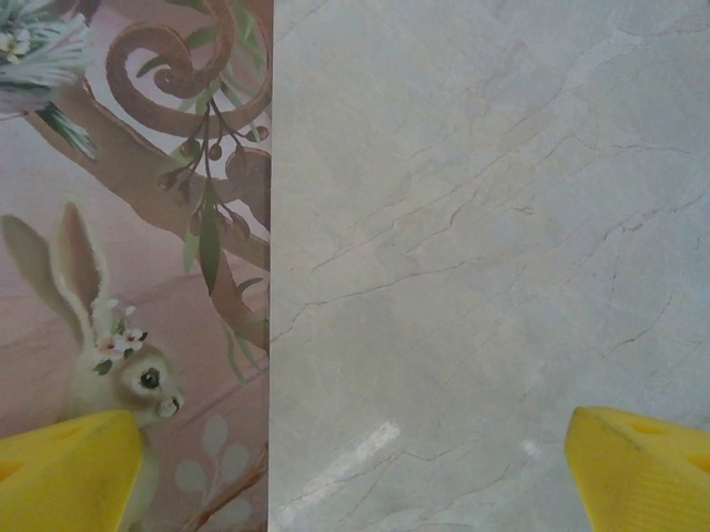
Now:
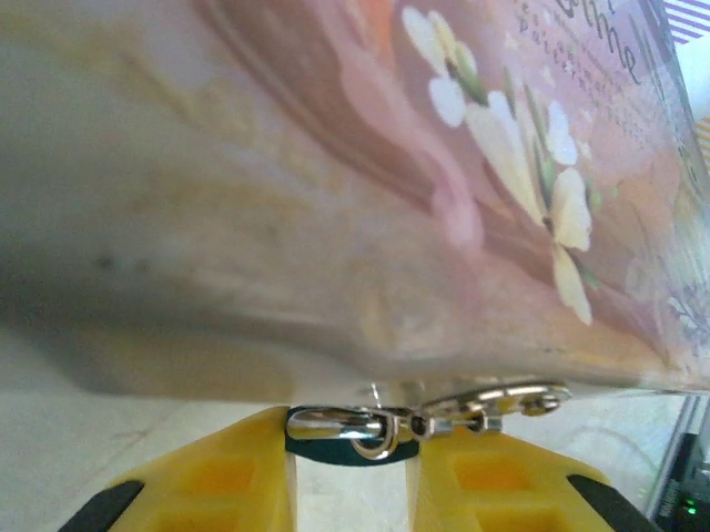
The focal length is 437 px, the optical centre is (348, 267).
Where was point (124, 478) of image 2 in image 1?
on the gripper
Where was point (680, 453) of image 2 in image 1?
out of view
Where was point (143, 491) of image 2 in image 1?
on the gripper
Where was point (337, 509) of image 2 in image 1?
out of view
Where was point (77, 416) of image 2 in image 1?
out of view
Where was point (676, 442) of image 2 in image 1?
out of view
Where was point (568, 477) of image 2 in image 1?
on the gripper
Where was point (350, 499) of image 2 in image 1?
out of view
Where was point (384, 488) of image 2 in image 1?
out of view
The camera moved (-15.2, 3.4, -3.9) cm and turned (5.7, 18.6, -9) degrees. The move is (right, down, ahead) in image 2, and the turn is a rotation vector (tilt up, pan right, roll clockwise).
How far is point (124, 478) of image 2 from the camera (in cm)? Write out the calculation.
Same point in image 1: it moves with the camera, so can't triangulate
Depth ≈ 6.4 cm
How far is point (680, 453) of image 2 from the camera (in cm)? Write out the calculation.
Same point in image 1: out of view, so can't triangulate
Depth ≈ 38.8 cm
